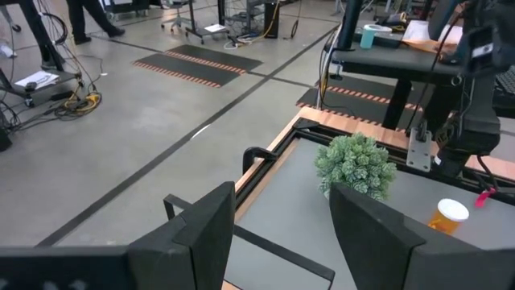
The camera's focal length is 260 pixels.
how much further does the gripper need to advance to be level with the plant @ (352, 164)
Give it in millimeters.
314 mm along the approach axis.
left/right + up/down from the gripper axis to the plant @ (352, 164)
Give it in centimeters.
The alignment correction needed for the plant @ (352, 164) in the gripper's own frame is 14.8 cm to the right and 12.5 cm down.
